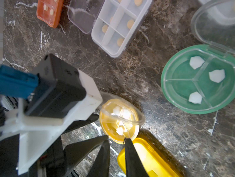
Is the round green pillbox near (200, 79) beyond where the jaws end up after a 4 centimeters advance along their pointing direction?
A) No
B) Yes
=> B
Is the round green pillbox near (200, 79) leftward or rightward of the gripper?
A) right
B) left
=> A
